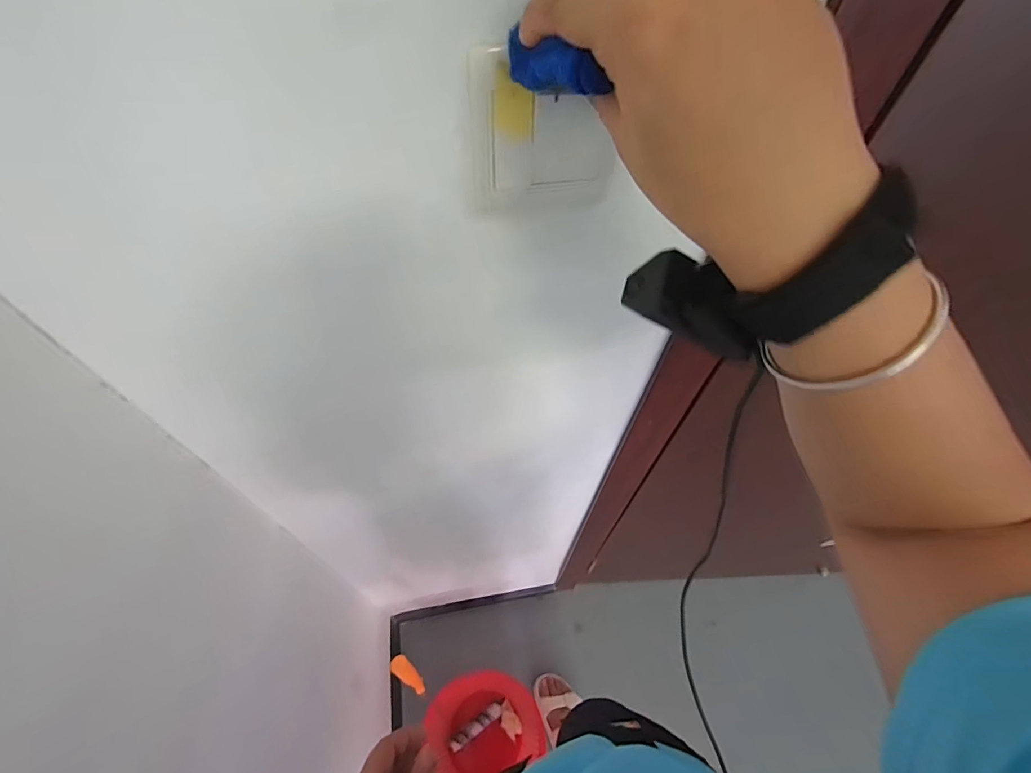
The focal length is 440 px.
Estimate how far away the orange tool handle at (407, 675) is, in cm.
79.8
